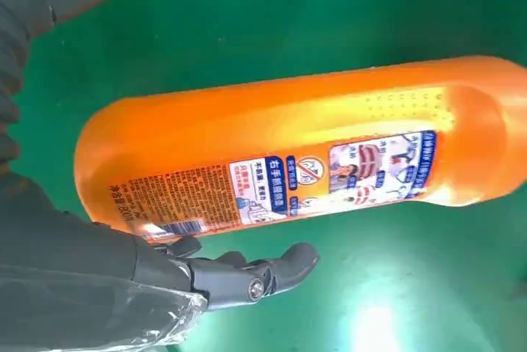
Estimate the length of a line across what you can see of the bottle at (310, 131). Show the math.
Actual size: about 7.3 cm
Endpoints: (304, 76), (320, 214)
Size in the image = sqrt((320 - 304)^2 + (214 - 76)^2) = 139 px
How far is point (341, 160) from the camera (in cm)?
15.3
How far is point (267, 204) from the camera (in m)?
0.164
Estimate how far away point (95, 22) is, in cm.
17.9
